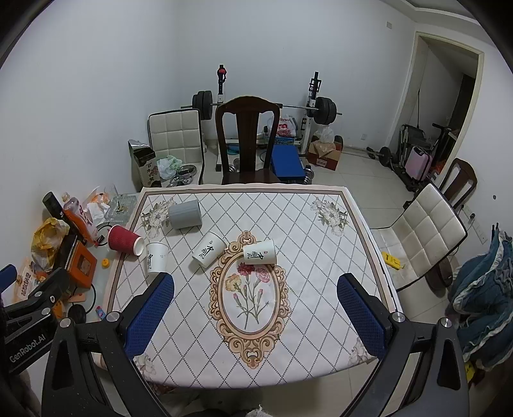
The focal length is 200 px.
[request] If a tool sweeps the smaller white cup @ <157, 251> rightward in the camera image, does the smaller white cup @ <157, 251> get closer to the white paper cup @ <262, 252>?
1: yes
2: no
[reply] 1: yes
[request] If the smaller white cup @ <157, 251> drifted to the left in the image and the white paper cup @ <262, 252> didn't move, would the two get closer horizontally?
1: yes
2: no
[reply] 2: no
